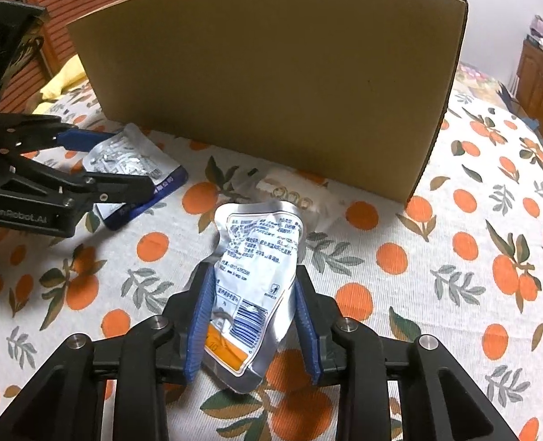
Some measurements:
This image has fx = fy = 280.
- the orange-print cloth @ x=460, y=262 z distance from camera: 5.1 inches.
- the yellow cloth @ x=66, y=78 depth from viewpoint: 18.7 inches.
- the tall open-topped box @ x=281, y=83 depth value: 5.1 inches.
- distance the tall open-topped box @ x=281, y=83 to the orange-print cloth @ x=460, y=262: 5.5 inches.
- closer: the spot at x=330, y=59 or the spot at x=474, y=218: The spot at x=330, y=59.
- camera depth of the spot at x=44, y=290: 5.1 inches.
- closest between the spot at x=392, y=29 and the spot at x=191, y=14: The spot at x=392, y=29.
- the spot at x=474, y=218 / the yellow cloth @ x=66, y=78 distance: 31.5 inches.
